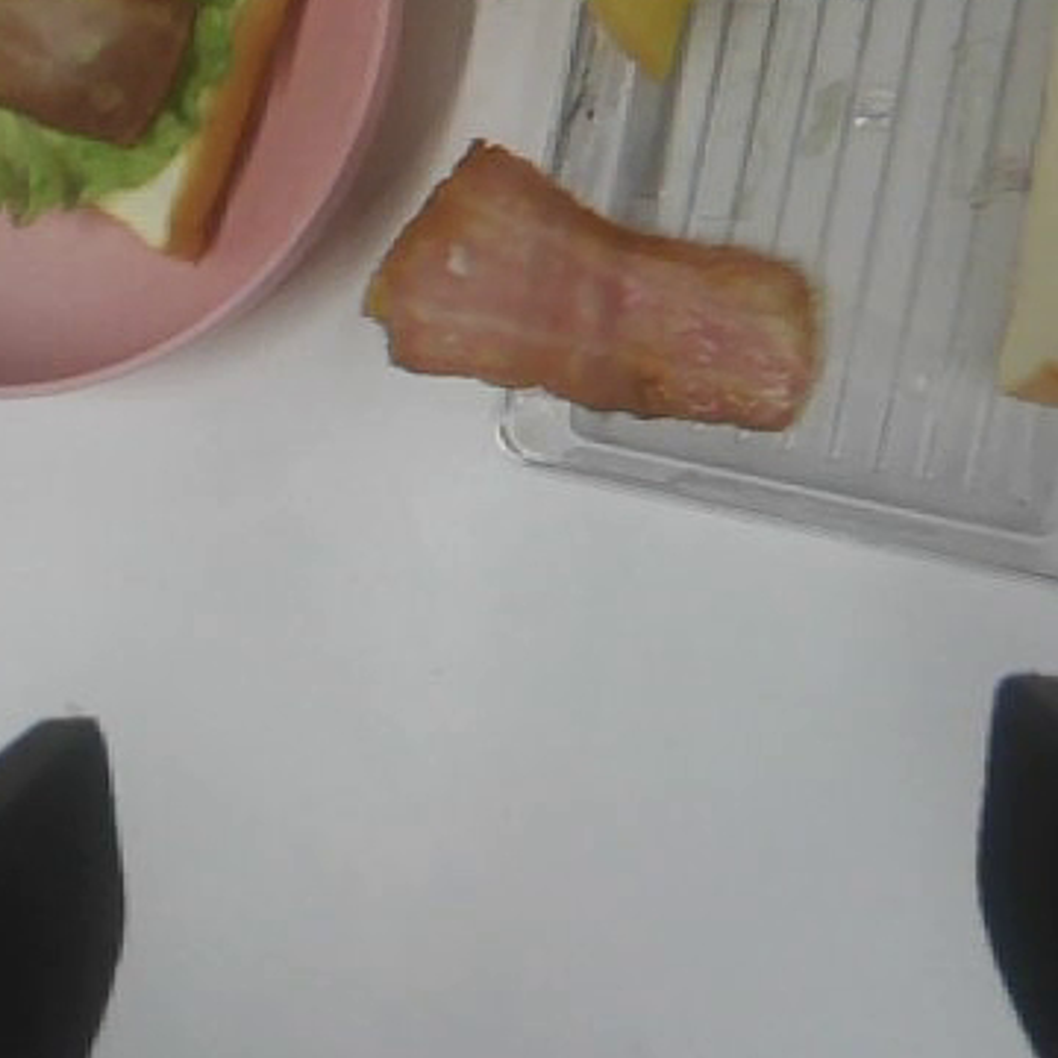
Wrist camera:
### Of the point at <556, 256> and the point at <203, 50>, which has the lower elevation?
the point at <203, 50>

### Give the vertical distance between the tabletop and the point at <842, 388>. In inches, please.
0.0 inches

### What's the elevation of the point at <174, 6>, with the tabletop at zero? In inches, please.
1.2 inches

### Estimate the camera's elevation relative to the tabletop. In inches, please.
14.0 inches

